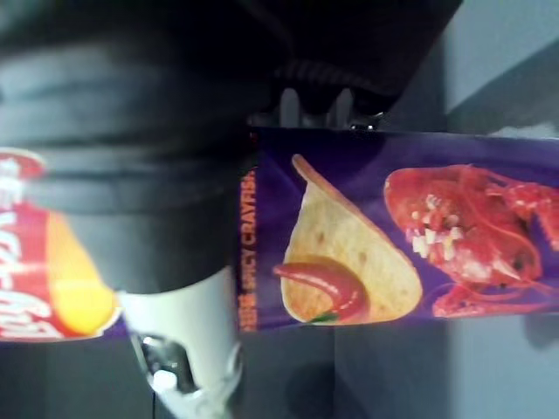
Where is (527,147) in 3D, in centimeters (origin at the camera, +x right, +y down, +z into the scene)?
(8.5, -2.4, 8.7)

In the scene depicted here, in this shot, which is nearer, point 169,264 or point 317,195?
point 169,264

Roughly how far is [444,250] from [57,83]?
3.85 inches

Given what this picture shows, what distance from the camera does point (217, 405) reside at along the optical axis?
0.230ft

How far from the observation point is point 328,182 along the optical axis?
76mm

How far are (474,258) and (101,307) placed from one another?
107 mm

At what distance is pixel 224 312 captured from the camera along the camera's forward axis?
66mm

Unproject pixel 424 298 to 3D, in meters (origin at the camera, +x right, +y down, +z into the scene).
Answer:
(0.047, 0.025, 0.082)

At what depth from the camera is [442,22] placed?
64 millimetres

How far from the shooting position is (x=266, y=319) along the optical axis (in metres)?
0.077

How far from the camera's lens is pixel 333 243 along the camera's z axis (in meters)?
0.076

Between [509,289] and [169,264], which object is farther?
[509,289]

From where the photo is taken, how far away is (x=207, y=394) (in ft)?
0.224

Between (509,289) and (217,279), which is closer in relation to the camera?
(217,279)

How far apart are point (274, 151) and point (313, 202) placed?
0.018m

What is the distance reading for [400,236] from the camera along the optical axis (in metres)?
0.078

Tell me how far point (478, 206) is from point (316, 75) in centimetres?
6.4

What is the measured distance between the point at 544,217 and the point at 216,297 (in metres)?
0.102

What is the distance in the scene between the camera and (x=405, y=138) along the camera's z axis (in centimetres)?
8.2

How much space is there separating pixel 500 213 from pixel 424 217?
25 mm

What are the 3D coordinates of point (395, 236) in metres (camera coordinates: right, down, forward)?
(0.037, 0.005, 0.078)
